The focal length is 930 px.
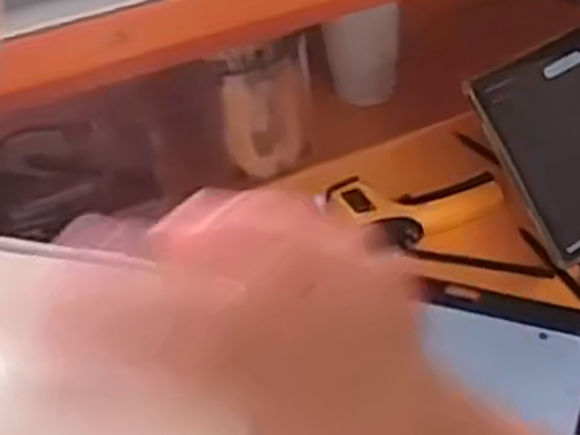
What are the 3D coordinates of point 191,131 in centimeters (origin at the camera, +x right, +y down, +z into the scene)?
(-8.8, -8.0, 89.4)

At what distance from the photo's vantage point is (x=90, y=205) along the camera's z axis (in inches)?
30.93

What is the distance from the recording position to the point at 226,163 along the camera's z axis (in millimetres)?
894

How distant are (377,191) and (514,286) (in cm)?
15.5

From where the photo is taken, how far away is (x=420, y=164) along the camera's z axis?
886 millimetres

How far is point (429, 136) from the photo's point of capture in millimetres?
918

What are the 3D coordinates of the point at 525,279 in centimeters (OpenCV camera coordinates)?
(20.1, 5.4, 77.9)

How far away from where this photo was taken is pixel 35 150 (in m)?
0.88

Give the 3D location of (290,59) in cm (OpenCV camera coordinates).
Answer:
(0.2, -14.1, 84.3)

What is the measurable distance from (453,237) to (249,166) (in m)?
0.20

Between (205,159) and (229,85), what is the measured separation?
0.08 meters

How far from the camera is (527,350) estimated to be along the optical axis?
720 mm

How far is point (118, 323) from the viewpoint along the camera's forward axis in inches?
9.10

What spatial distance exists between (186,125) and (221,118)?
0.117ft

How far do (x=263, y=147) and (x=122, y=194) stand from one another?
158 millimetres

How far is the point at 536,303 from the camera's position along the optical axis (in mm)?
769

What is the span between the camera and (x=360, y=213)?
0.81 meters
